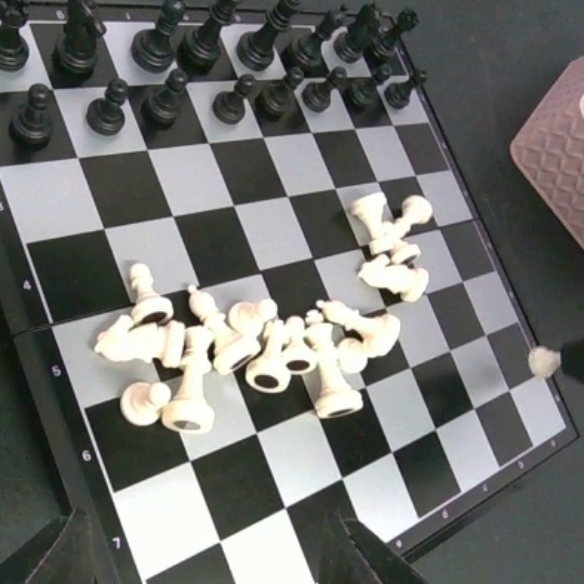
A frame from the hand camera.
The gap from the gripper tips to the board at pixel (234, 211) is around 189 mm.
